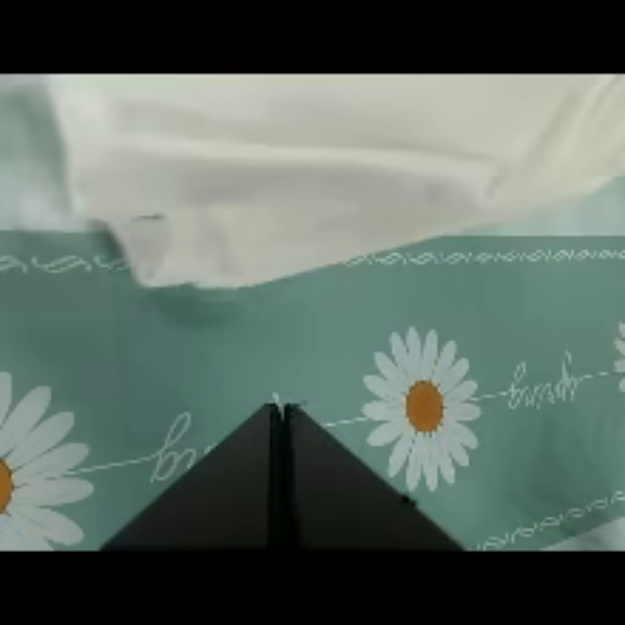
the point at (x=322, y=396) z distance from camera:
46.5 centimeters
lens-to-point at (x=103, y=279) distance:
39.0 centimeters
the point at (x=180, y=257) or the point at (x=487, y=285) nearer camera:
the point at (x=180, y=257)
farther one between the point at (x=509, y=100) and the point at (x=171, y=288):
the point at (x=509, y=100)
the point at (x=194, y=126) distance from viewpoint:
43.7 centimeters
